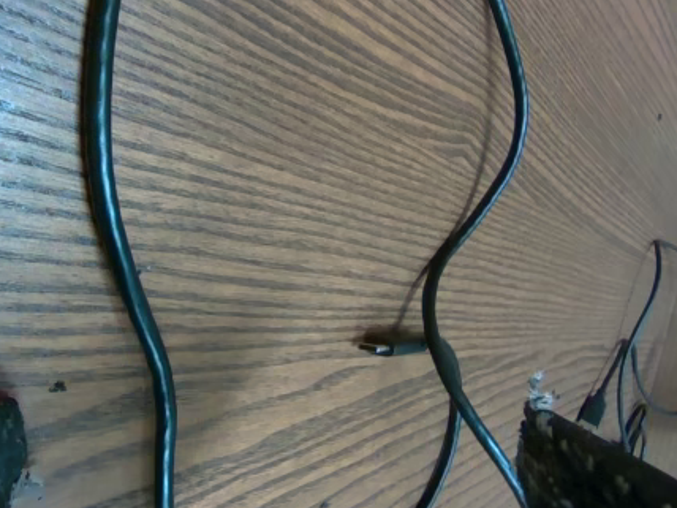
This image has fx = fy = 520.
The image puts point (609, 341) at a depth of 45.6 cm.
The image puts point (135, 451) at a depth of 11.4 cm.
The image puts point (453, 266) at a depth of 21.7 cm.
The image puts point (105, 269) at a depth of 9.9 cm.
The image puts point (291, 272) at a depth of 14.3 cm.
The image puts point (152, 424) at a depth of 11.6 cm.
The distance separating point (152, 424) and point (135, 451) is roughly 0.7 cm.
